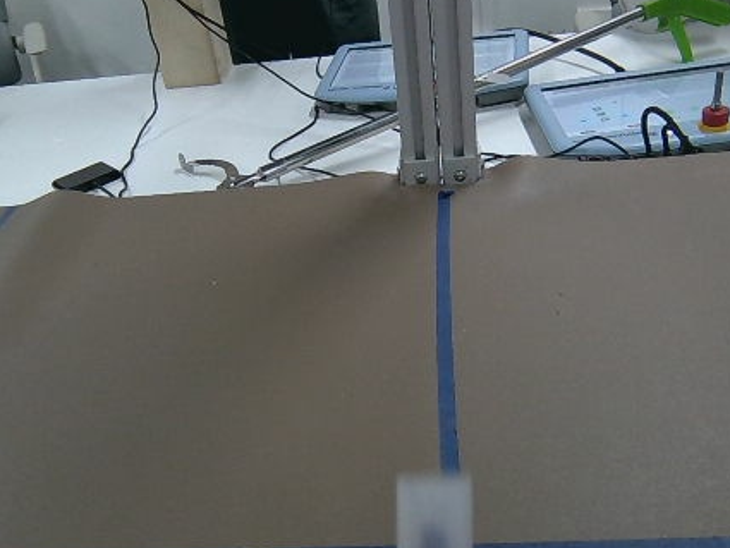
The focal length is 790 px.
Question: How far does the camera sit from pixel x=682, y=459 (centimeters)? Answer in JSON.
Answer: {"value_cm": 39.6}

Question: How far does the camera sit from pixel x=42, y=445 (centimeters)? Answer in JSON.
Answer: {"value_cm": 46.4}

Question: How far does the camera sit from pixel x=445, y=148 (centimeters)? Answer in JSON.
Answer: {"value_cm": 65.7}

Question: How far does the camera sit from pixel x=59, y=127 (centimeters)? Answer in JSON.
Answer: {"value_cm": 119.3}

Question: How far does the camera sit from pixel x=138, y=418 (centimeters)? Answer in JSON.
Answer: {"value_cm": 47.4}

